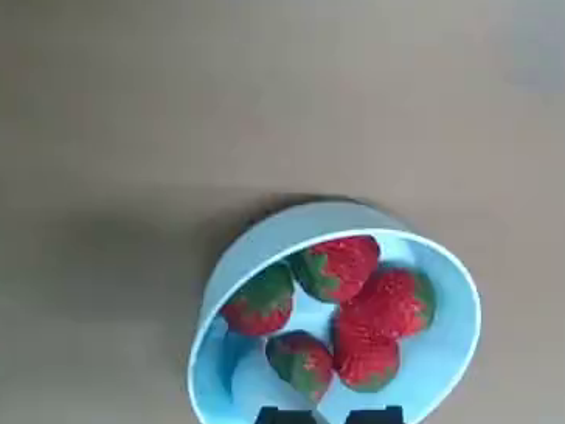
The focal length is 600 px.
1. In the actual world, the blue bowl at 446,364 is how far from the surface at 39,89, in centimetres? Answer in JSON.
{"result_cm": 19}
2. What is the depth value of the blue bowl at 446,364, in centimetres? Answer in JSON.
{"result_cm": 26}
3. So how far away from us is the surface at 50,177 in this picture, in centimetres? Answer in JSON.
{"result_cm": 22}
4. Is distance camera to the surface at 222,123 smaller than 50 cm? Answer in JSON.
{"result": true}
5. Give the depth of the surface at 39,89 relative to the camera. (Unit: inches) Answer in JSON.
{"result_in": 8}
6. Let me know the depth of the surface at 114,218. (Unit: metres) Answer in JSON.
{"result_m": 0.23}
